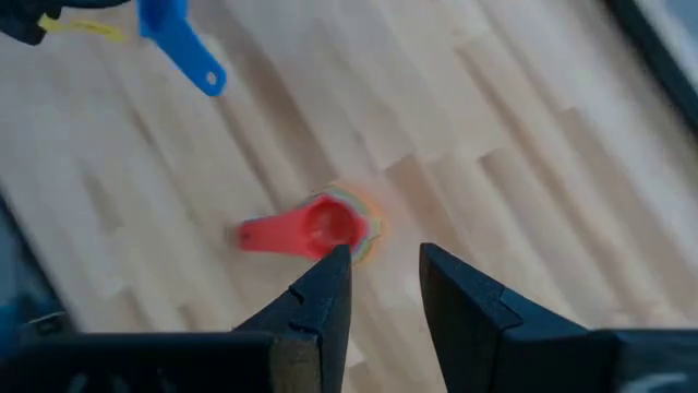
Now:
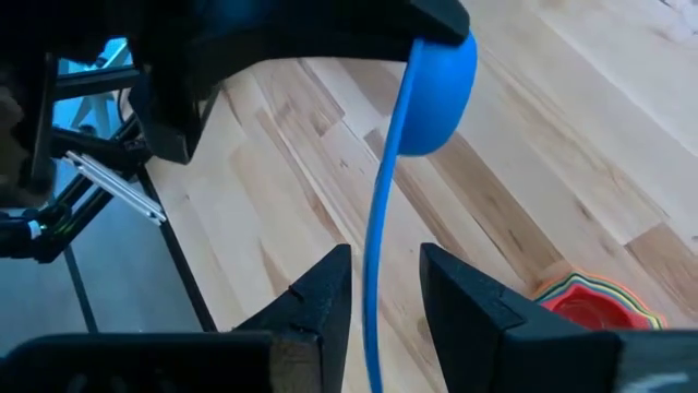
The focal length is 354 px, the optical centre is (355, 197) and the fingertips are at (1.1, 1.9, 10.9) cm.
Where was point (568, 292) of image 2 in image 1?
[319, 201]
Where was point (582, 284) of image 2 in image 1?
[332, 194]
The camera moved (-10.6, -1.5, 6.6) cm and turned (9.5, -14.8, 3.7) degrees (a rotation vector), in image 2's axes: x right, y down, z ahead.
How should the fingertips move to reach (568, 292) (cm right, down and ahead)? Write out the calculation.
Same point in image 1: (319, 201)
Lens distortion: small
With the camera's turn undone = (319, 201) rotated by (-9.5, 14.8, -3.7) degrees = (414, 260)
Disparity in x = 414 - 568 = -154 px
Pixels from centre = 414 - 355 = 59 px
Depth = (focal length * move right - pixels from centre * move ahead) / disparity = (354 * (-10.6) - 59 * 6.6) / (-154) = (-3752.4 - 389.4) / (-154) = -4141.8 / (-154) = 26.9 cm
Right of the camera ~ 16.4 cm
Down from the camera ~ 7.2 cm
From the fingertips = (right, down, depth) - fingertips = (16.4, 7.2, 26.9) - (1.1, 1.9, 10.9) = (15.3, 5.3, 16.0) cm
Between the fingers? no
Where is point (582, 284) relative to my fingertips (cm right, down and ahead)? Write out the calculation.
Same point in image 1: (332, 194)
Lens distortion: small
With the camera's turn undone = (332, 194) rotated by (-9.5, 14.8, -3.7) degrees = (427, 252)
Disparity in x = 427 - 582 = -155 px
Pixels from centre = 427 - 355 = 72 px
Depth = (focal length * move right - pixels from centre * move ahead) / disparity = (354 * (-10.6) - 72 * 6.6) / (-155) = (-3752.4 - 475.2) / (-155) = -4227.6 / (-155) = 27.3 cm
Right of the camera ~ 17.8 cm
Down from the camera ~ 6.7 cm
From the fingertips = (right, down, depth) - fingertips = (17.8, 6.7, 27.3) - (1.1, 1.9, 10.9) = (16.7, 4.8, 16.4) cm
Between the fingers? no
